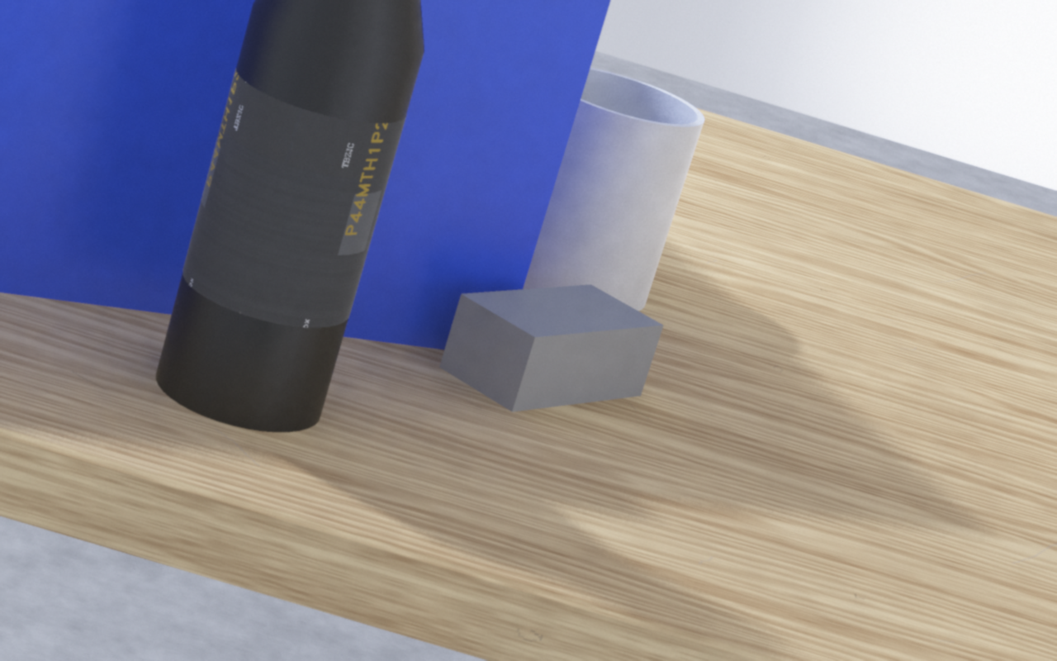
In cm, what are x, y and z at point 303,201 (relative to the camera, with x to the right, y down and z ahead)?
(-7.5, -4.3, 92.0)

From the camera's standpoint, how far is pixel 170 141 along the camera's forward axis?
3.286ft

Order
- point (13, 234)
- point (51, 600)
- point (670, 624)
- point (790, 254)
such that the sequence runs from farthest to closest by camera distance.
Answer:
point (51, 600) → point (790, 254) → point (13, 234) → point (670, 624)

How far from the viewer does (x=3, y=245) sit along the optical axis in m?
0.994

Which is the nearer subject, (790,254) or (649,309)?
(649,309)

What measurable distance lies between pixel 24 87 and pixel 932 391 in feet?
1.461

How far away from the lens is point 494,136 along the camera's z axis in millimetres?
1051

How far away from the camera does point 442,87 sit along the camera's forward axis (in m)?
1.034

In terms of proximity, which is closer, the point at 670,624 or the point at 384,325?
the point at 670,624

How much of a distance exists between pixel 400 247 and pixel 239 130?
0.476 ft

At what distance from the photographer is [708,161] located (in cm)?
148.7

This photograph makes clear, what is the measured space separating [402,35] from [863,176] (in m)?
0.684

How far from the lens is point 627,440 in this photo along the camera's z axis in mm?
1044

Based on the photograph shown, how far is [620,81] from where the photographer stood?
1.219 m

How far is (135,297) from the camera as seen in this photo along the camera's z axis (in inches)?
40.22

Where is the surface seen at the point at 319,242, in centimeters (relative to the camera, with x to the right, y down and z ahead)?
(-7.1, -3.0, 92.7)

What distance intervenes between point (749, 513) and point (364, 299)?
171 mm
